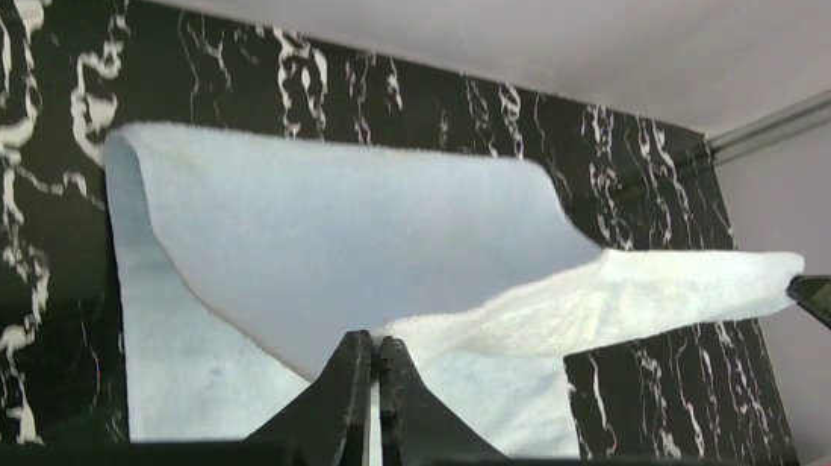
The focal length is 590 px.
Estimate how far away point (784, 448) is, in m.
0.674
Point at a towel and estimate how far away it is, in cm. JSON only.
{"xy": [264, 247], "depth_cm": 33.0}
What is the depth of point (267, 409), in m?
0.330
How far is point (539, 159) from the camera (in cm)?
53.5
